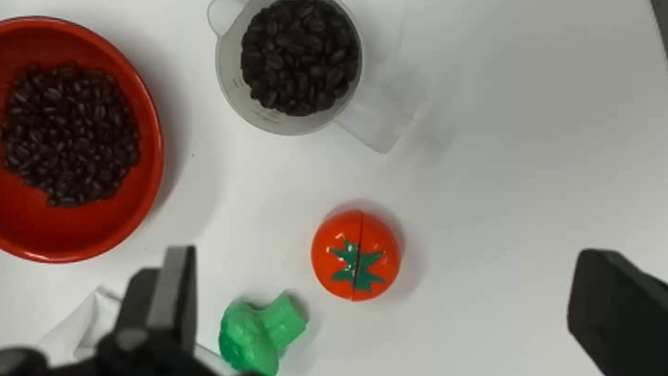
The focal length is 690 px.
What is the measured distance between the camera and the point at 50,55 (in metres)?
0.46

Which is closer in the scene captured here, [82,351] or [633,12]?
[633,12]

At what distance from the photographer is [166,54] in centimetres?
46.5

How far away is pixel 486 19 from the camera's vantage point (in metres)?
0.45

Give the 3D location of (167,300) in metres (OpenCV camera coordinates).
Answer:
(-0.032, 0.021, 0.127)

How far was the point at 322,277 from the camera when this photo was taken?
45.0cm

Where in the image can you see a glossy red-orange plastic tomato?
(337,249)

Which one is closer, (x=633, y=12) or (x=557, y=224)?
(x=633, y=12)

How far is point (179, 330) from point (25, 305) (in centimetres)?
45.9

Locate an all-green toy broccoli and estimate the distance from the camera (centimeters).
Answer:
[250, 338], 45.6 centimeters

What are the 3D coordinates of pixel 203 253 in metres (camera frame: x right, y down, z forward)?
(-0.097, 0.049, 0.498)

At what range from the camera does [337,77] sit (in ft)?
1.32

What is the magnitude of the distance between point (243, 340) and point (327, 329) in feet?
0.25

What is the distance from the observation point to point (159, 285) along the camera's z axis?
0.431 ft

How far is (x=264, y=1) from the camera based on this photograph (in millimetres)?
386

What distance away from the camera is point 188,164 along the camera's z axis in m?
0.48

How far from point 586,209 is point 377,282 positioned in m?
0.15

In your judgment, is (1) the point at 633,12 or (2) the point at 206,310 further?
(2) the point at 206,310
